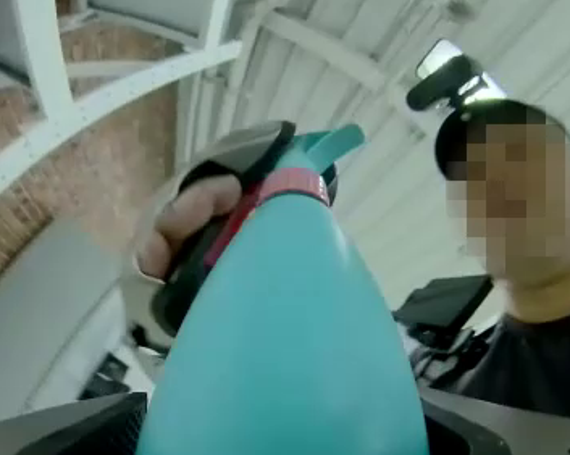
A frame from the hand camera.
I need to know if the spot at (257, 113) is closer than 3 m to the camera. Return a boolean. true
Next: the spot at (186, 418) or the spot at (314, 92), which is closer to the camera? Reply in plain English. The nearer one is the spot at (186, 418).
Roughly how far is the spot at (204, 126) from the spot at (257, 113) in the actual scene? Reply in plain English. Estimated: 0.46 m.
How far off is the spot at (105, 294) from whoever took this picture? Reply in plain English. The depth is 0.92 m.
